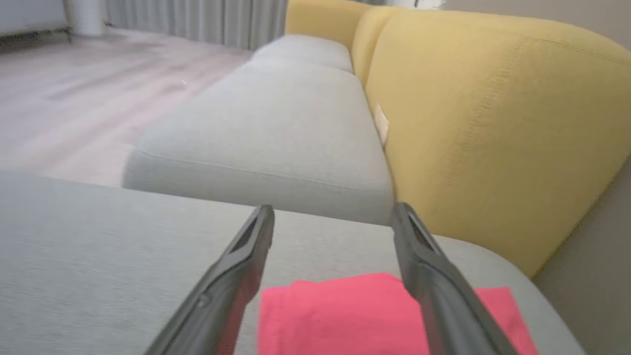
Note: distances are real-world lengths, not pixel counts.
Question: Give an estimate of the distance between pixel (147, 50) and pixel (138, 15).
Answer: 3.7 feet

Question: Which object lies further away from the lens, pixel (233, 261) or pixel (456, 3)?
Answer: pixel (456, 3)

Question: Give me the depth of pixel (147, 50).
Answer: 8.9 feet

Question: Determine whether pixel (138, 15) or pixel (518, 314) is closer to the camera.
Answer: pixel (518, 314)

